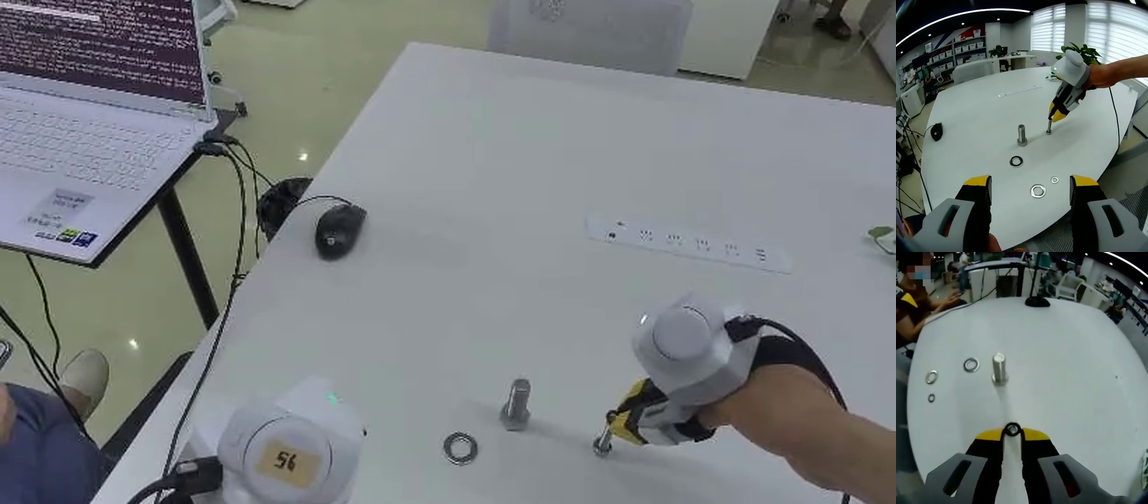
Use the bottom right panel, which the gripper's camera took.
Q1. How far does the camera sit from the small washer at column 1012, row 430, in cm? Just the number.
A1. 12.7

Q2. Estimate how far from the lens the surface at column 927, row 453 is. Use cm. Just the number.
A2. 11.5

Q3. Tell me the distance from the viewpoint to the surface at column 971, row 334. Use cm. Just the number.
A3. 26.3

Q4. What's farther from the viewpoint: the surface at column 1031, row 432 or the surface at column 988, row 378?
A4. surface at column 988, row 378

